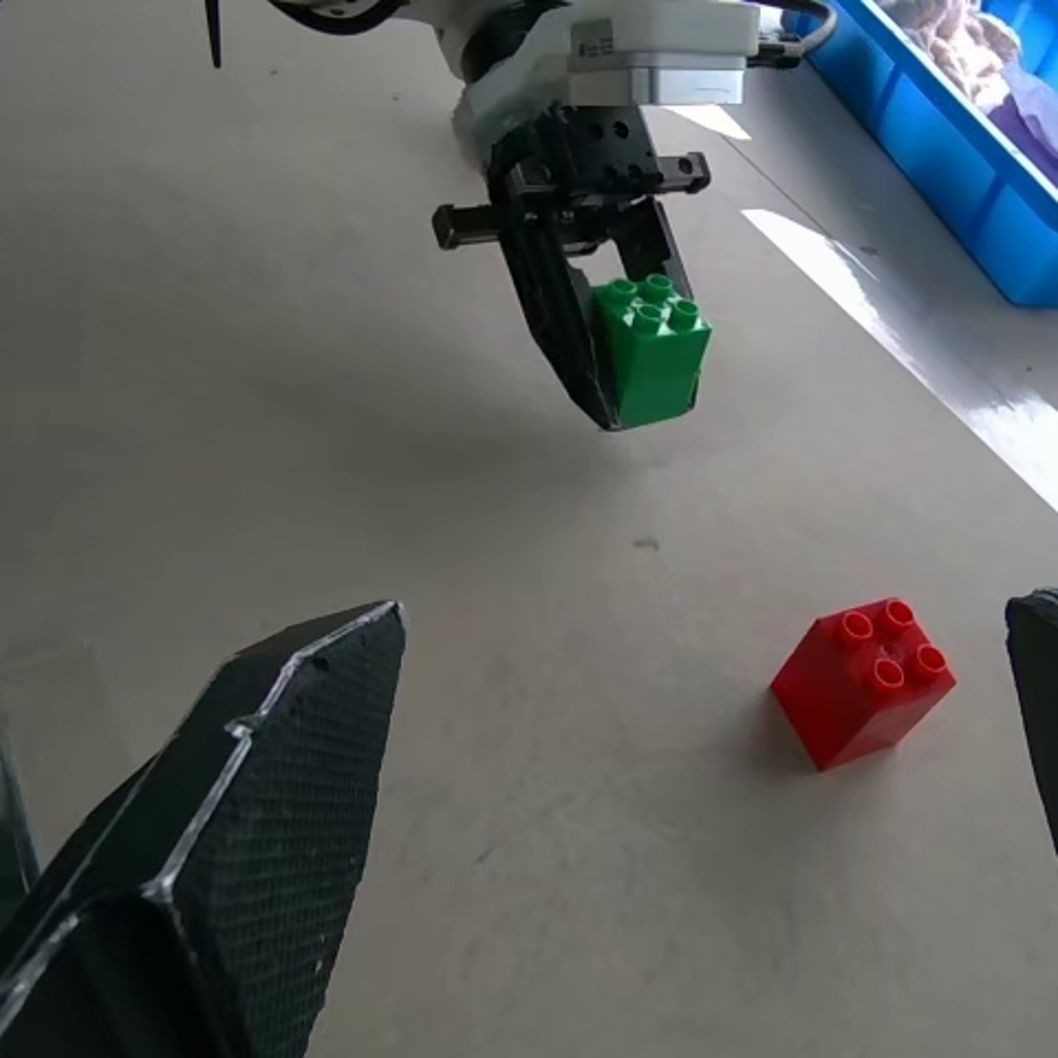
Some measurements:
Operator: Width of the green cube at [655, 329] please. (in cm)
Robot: It measures about 3 centimeters.
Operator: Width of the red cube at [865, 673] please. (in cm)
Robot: It measures about 5 centimeters.
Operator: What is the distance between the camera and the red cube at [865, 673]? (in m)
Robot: About 0.23 meters from the camera.
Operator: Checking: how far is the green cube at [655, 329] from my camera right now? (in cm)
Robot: The camera is 27 centimeters from the green cube at [655, 329].
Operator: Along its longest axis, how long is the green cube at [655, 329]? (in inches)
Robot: It comes to about 2 inches.
